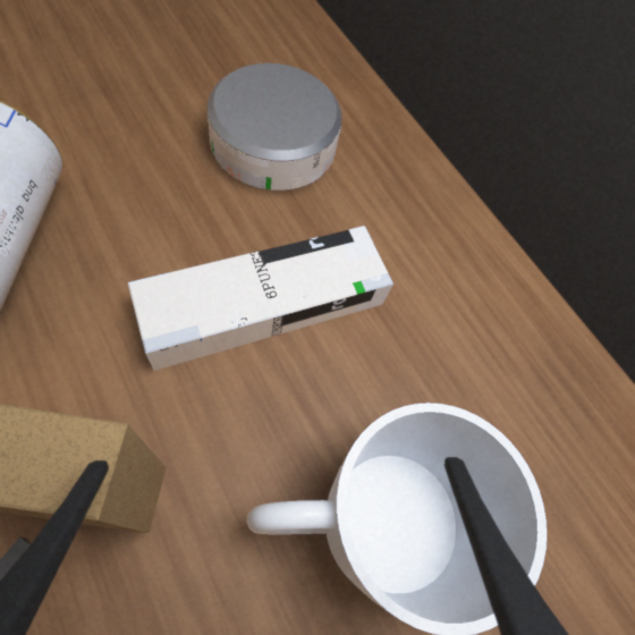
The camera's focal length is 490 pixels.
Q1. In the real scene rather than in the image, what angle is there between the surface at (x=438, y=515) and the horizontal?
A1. 0 degrees

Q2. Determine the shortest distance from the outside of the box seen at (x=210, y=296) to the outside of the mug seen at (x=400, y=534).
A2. 7 cm

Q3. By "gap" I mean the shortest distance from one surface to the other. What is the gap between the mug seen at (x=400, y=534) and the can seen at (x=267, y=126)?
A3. 17 cm

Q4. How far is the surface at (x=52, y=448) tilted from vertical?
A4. 90 degrees

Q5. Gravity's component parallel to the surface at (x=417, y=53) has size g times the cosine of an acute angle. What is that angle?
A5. 0 degrees

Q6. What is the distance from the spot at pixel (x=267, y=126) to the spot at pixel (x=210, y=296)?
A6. 12 cm

